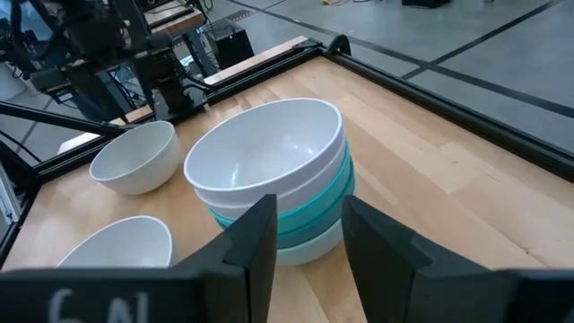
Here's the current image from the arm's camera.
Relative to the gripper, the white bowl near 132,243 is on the left.
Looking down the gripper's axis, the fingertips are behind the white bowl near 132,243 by 0.20 m.
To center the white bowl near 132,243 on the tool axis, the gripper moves 0.20 m left and 0.16 m down.
